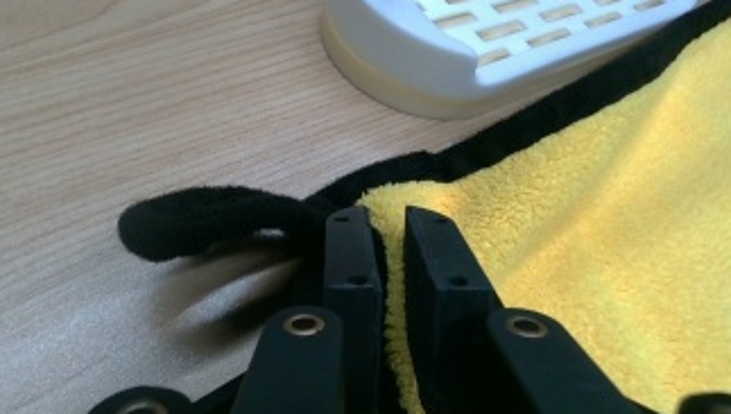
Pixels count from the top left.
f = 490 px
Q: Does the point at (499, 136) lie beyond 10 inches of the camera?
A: no
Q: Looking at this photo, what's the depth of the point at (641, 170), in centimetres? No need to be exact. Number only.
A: 16
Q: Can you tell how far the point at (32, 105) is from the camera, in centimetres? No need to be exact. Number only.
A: 12
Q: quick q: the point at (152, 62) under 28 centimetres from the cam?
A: yes
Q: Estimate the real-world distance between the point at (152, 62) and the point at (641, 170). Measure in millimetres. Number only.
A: 148
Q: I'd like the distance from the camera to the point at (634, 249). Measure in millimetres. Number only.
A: 128
